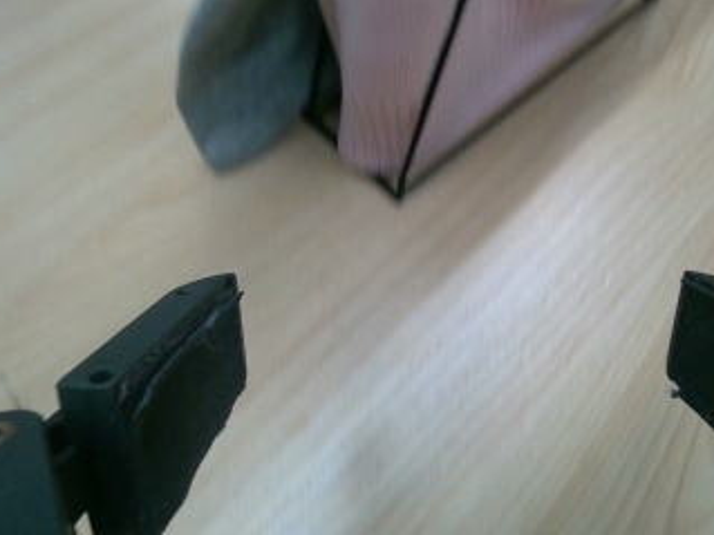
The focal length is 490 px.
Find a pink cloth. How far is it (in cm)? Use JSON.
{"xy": [520, 32], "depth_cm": 20.1}
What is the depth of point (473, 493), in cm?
15.6
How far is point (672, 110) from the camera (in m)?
0.222
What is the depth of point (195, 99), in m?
0.199
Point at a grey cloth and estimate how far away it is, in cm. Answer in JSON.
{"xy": [249, 45], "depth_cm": 19.7}
